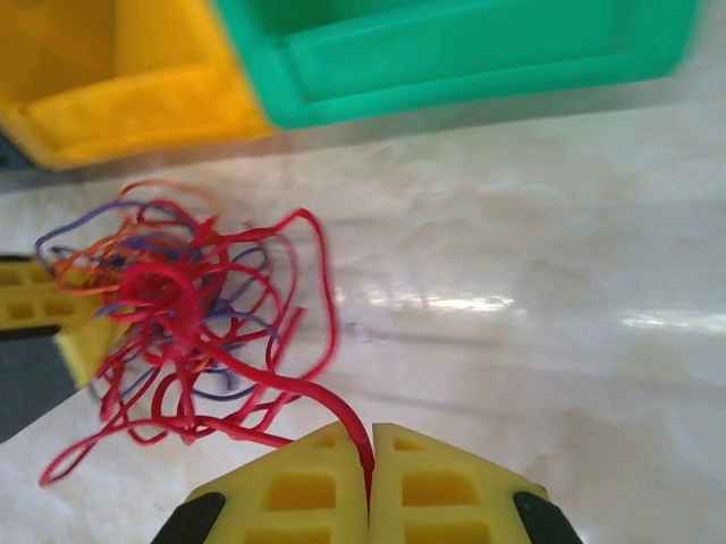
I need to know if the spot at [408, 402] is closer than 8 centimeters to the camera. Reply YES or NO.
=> NO
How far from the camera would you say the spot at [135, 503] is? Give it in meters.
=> 0.213 meters
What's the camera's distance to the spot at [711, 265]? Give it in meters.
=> 0.129 meters
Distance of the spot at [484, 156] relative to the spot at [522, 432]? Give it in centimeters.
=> 9.4 centimeters
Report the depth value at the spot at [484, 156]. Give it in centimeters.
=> 15.5 centimeters
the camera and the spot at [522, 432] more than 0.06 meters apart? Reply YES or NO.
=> YES
